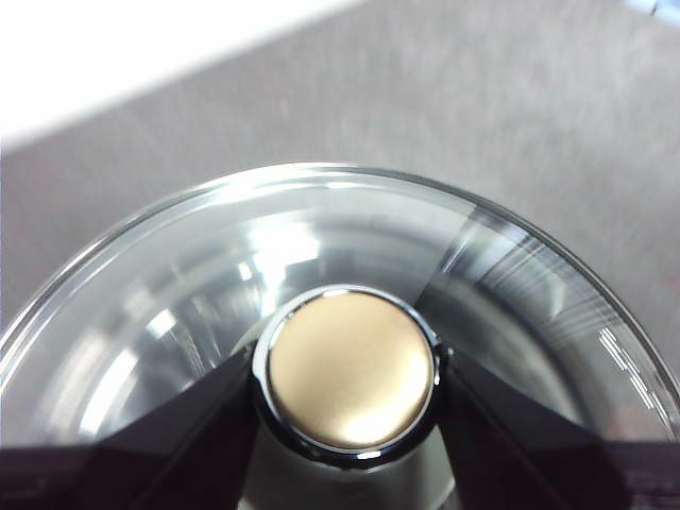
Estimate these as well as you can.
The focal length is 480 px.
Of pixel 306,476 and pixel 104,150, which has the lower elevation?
pixel 104,150

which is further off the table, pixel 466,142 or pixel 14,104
pixel 14,104

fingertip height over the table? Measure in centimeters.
22.5

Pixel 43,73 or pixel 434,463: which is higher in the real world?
pixel 434,463

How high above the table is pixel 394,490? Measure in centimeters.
22.0

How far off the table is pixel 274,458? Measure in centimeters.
22.7

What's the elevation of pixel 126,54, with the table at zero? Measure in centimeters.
3.9

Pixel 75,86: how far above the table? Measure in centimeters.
2.7

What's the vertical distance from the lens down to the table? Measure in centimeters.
34.7

